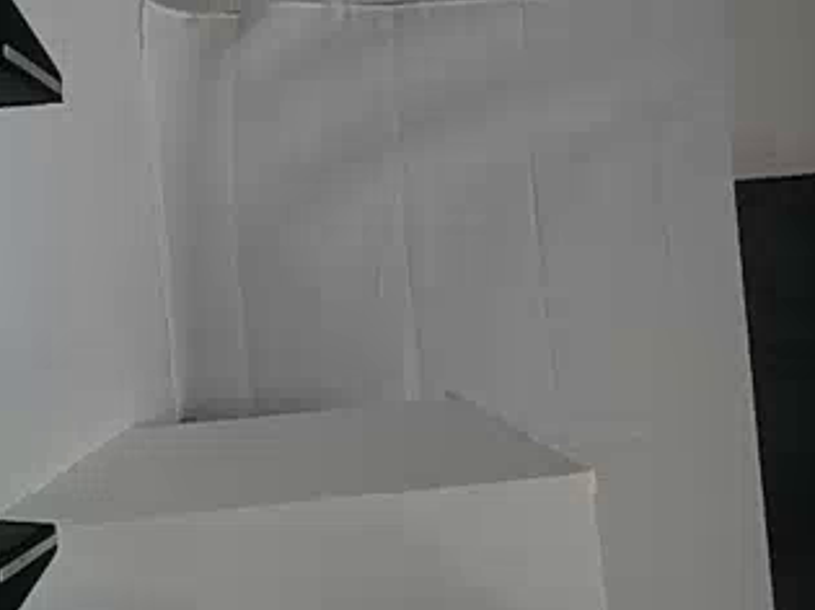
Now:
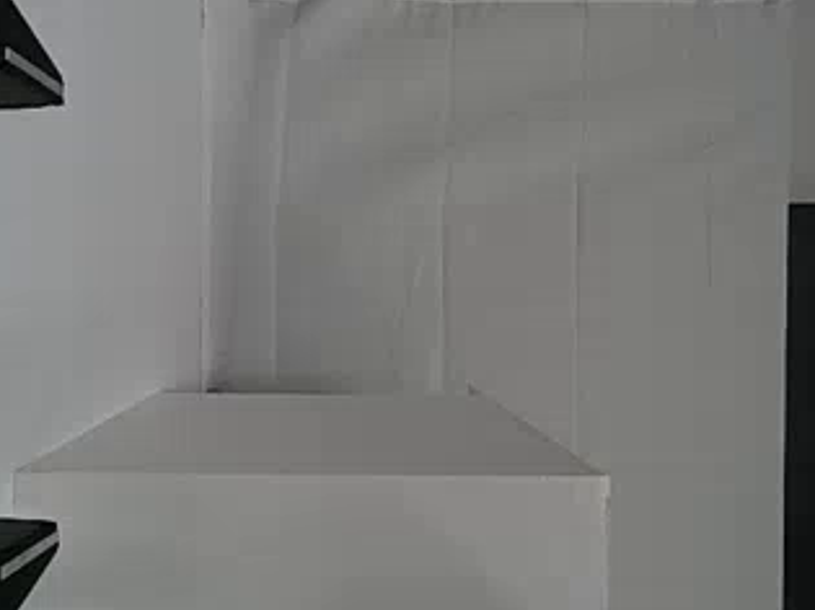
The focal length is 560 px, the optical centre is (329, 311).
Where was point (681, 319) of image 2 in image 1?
[645, 301]
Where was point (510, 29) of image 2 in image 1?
[451, 30]
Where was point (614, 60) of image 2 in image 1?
[555, 54]
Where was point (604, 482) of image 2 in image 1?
[590, 477]
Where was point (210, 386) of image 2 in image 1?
[183, 415]
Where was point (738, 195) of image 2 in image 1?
[686, 175]
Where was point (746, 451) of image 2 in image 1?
[720, 424]
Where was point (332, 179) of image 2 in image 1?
[288, 193]
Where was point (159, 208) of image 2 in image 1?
[110, 237]
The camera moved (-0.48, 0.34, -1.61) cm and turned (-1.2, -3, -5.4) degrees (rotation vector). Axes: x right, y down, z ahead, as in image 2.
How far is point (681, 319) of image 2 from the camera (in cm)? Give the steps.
In image 1: (645, 301)
Lens distortion: small
Corrected for the turn = (645, 301) rotated by (1.2, 3, 5.4) degrees = (685, 321)
Shift in x = 685 − 681 = 4 px, too small to triangulate
Depth ≈ 96.1 cm
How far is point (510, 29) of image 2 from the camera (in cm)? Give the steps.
In image 1: (451, 30)
Lens distortion: small
Corrected for the turn = (451, 30) rotated by (1.2, 3, 5.4) degrees = (511, 26)
Shift in y = 26 − 29 = -3 px, too small to triangulate
Depth ≈ 95.8 cm
